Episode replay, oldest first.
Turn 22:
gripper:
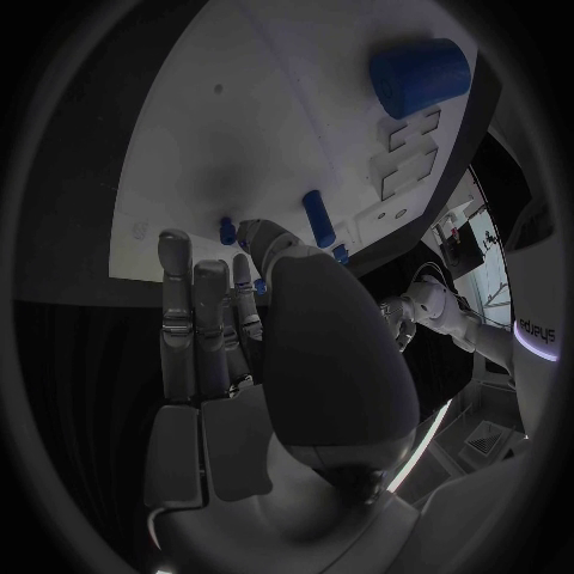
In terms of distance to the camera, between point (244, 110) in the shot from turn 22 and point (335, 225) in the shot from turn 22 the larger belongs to point (335, 225) in the shot from turn 22.
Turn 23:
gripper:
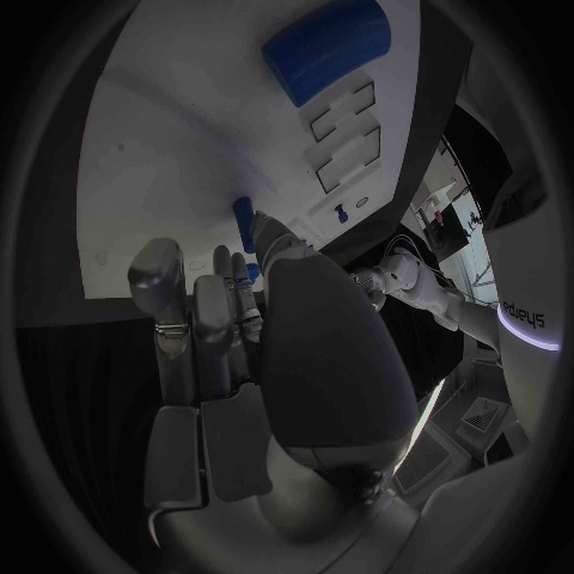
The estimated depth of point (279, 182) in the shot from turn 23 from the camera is 14.0 centimetres.
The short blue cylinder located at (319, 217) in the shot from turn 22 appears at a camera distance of 11.7 centimetres.
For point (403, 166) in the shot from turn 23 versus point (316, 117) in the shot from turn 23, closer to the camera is point (316, 117) in the shot from turn 23.
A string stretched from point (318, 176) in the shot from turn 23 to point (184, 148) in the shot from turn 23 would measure 10.5 centimetres.
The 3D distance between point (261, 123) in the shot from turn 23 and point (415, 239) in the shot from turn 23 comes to 175.4 centimetres.
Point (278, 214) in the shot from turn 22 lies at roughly 13.2 centimetres from the camera.
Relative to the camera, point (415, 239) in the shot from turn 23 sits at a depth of 122.9 centimetres.
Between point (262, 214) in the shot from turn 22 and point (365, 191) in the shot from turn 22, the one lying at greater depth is point (365, 191) in the shot from turn 22.
